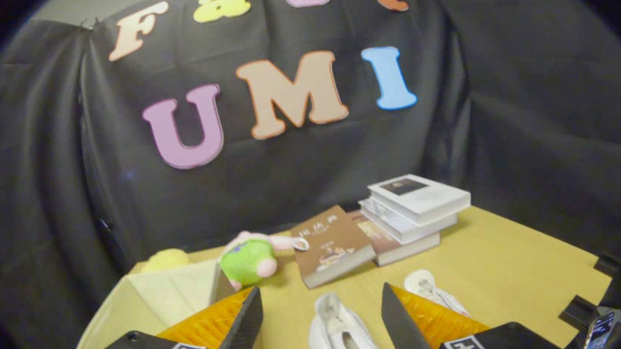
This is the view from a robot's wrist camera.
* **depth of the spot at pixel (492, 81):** 66.5 centimetres
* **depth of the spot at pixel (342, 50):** 75.6 centimetres
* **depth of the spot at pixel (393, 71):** 79.2 centimetres
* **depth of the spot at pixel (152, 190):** 74.3 centimetres
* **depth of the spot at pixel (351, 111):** 80.6 centimetres
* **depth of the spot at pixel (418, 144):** 83.8 centimetres
